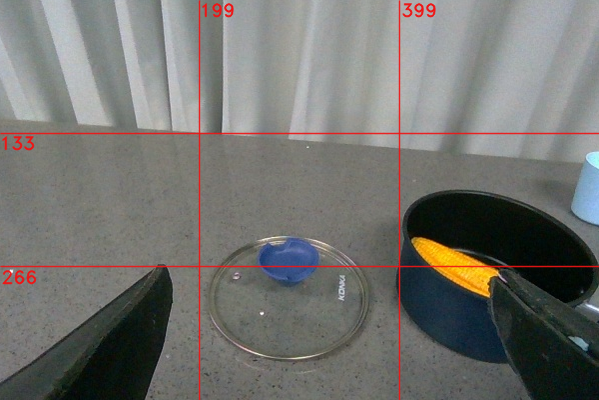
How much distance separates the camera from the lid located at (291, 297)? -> 42.3 cm
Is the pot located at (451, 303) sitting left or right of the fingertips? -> right
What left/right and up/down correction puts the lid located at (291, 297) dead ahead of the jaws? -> left by 0.8 cm; down by 23.3 cm
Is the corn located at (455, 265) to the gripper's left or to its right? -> right
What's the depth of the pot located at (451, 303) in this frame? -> 34.2 cm
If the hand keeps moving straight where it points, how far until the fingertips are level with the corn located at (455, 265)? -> 20.4 cm
